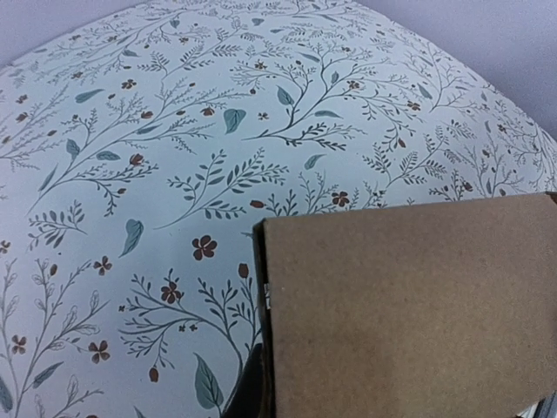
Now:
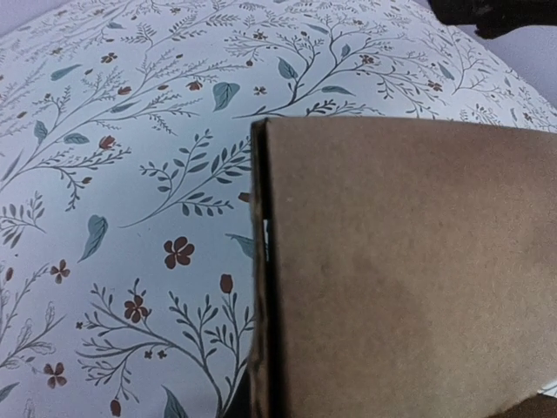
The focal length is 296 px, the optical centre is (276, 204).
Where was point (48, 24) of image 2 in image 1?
[64, 48]
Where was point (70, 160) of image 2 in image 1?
[105, 174]
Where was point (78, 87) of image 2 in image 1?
[104, 110]
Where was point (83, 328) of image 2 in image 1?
[125, 310]
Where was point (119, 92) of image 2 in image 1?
[142, 116]
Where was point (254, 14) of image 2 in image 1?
[254, 44]
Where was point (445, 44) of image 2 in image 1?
[425, 65]
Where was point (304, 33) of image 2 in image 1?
[298, 62]
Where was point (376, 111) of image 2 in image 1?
[360, 131]
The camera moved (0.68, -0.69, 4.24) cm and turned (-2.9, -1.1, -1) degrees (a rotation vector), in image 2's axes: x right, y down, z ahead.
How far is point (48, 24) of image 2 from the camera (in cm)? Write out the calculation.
Match in image 1: (64, 48)
Lens distortion: too large to triangulate
Depth by eye ≈ 25.2 cm
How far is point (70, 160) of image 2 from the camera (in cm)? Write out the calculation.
Match in image 1: (105, 174)
Lens distortion: too large to triangulate
Depth by eye ≈ 16.0 cm
